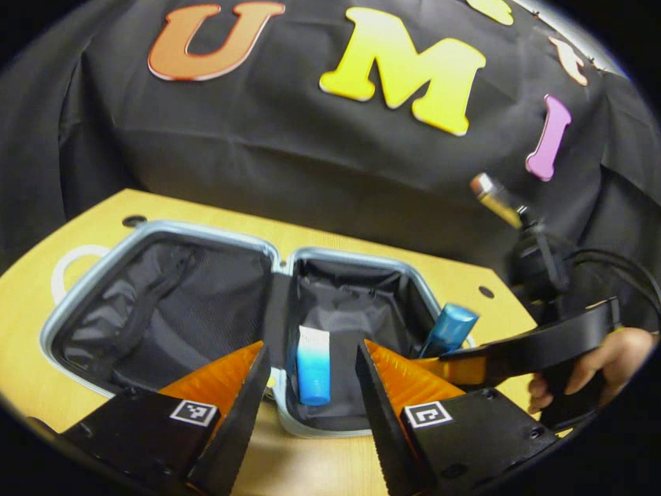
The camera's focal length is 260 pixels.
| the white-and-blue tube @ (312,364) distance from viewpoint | 225 mm |
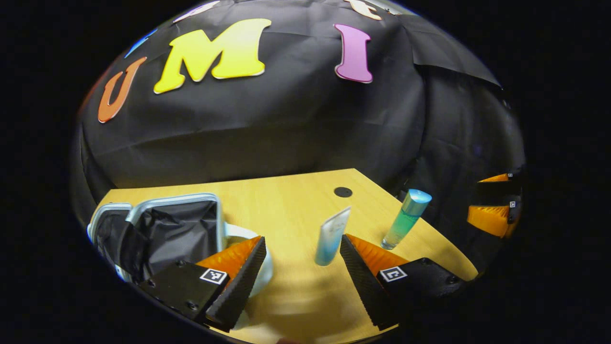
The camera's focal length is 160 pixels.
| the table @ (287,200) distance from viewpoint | 353 mm |
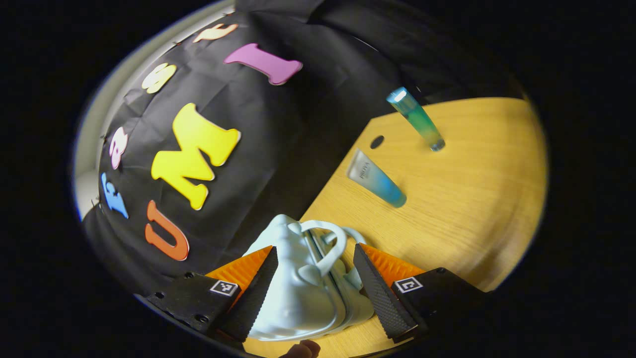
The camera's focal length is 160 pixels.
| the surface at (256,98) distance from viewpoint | 408 mm |
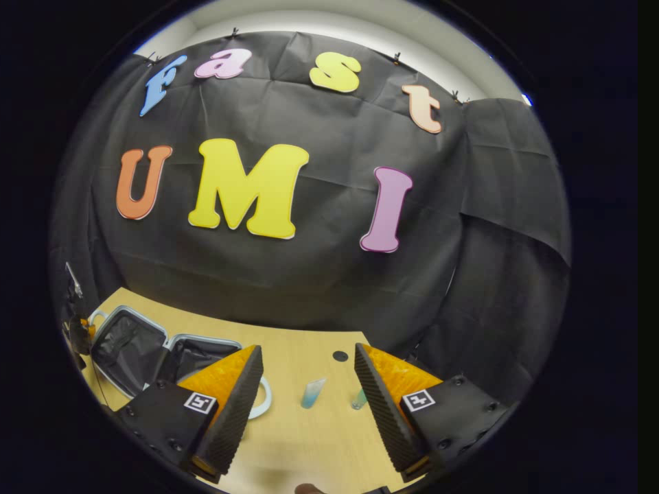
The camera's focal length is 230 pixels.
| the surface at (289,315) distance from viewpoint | 749 mm |
